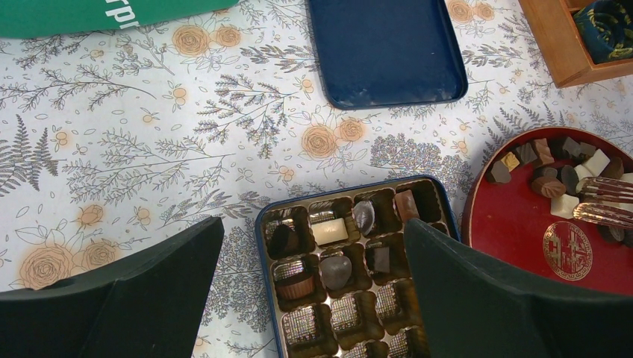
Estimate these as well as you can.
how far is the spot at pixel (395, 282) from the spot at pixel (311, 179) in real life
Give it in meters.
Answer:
about 0.135 m
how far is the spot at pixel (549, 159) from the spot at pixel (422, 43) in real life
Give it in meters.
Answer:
about 0.215 m
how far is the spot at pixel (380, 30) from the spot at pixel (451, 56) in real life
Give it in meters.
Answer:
about 0.101 m
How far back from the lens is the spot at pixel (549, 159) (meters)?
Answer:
about 0.391 m
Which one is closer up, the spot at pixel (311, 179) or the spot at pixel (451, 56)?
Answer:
the spot at pixel (311, 179)
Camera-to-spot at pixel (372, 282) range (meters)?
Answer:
about 0.300 m
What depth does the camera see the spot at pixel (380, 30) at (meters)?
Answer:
about 0.405 m
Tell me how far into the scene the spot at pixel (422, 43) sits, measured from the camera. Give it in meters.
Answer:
about 0.413 m
